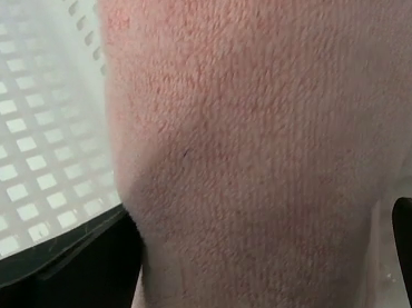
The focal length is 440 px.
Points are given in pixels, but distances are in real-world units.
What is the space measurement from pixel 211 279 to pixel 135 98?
0.048 meters

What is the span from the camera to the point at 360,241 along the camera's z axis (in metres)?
0.107

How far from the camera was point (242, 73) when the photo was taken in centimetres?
9.3

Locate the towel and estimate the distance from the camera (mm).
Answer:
(265, 82), 93 mm

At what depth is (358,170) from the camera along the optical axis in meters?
0.100

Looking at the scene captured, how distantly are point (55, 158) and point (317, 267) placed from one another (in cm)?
16.3

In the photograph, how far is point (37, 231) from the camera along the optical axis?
214 mm

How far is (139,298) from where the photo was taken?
129 millimetres

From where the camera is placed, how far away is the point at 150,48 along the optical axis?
0.325ft

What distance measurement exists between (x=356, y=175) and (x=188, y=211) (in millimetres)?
41

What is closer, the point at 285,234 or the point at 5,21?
the point at 285,234

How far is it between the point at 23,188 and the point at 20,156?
0.016 meters

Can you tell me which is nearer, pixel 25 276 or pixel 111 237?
pixel 25 276

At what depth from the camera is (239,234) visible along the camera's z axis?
10.4 cm

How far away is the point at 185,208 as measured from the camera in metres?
0.106

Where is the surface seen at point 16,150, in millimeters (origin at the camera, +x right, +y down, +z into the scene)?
(-88, -1, 220)

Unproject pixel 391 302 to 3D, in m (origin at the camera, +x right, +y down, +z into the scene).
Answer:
(0.083, 0.067, 0.187)
